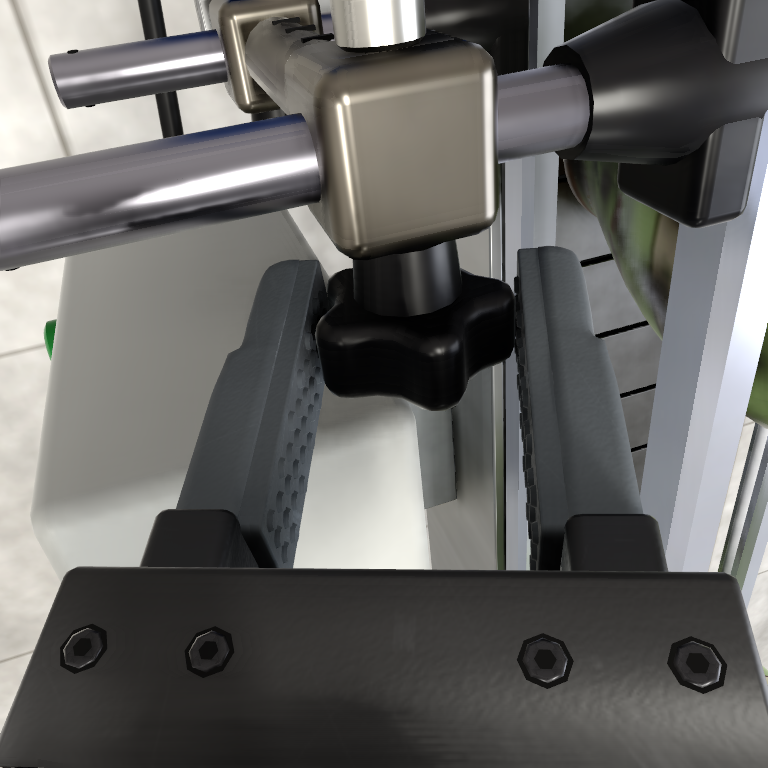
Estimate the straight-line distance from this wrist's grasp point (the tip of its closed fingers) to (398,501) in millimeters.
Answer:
68

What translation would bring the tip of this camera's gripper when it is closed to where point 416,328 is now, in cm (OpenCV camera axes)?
(-0.2, 0.9, -2.4)

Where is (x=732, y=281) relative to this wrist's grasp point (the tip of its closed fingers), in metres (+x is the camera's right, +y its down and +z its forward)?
(0.057, -0.001, 0.000)

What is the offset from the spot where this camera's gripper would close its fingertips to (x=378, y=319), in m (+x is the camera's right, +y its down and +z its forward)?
(-0.007, 0.008, -0.021)

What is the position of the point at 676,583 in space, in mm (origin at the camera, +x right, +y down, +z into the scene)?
(28, 19, 67)

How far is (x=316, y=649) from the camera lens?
0.218 feet

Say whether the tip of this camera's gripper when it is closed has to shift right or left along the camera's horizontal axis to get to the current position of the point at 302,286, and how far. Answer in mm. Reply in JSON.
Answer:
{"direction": "left", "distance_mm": 20}

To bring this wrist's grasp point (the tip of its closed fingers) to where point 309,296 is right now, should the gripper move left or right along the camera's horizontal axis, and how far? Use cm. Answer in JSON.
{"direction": "left", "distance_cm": 1.9}

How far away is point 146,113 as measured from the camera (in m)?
0.896

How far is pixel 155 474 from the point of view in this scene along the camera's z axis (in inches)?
6.16

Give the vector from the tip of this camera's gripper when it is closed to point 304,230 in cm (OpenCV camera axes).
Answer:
(-12.4, -20.9, 91.4)

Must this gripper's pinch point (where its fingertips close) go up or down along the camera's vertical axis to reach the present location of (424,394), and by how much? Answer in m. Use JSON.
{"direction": "down", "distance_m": 0.019}

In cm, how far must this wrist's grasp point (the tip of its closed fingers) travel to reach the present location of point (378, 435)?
4.8

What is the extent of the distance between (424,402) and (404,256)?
2.2 centimetres

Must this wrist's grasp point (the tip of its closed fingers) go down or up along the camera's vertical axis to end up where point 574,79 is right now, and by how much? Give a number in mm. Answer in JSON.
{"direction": "up", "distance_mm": 27}

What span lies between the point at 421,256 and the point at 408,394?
2.1 centimetres

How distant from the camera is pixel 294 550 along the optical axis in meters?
0.104

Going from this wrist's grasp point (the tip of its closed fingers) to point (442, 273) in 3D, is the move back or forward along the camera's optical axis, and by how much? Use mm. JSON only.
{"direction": "back", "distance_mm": 22}

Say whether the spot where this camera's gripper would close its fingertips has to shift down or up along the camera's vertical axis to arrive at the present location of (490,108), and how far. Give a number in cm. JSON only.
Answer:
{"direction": "up", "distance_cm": 1.9}

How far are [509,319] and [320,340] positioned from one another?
0.031 metres
